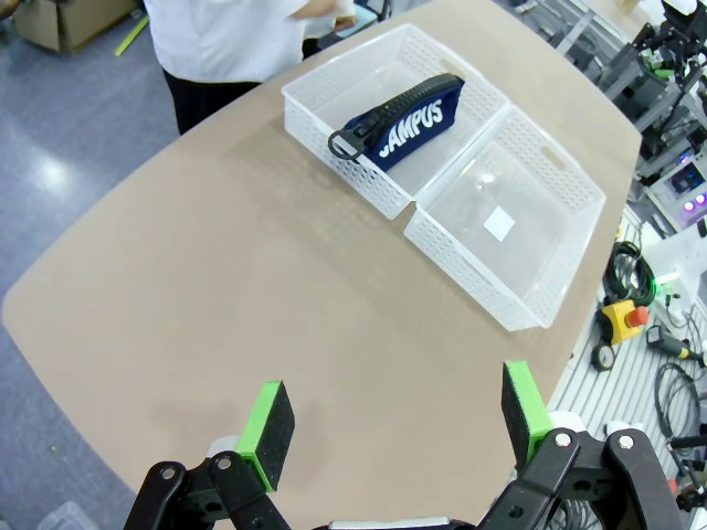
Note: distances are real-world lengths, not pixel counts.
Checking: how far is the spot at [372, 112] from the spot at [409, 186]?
Taking depth into account, the spot at [372, 112] and the spot at [409, 186] are 116 mm apart.
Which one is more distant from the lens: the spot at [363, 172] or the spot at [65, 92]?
Of the spot at [363, 172] and the spot at [65, 92], the more remote from the camera is the spot at [65, 92].
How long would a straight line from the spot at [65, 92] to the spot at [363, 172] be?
From the spot at [65, 92] to the spot at [363, 172] it is 1854 mm.
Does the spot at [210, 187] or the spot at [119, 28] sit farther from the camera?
Ranking the spot at [210, 187] and the spot at [119, 28] by depth, the farther comes out as the spot at [119, 28].
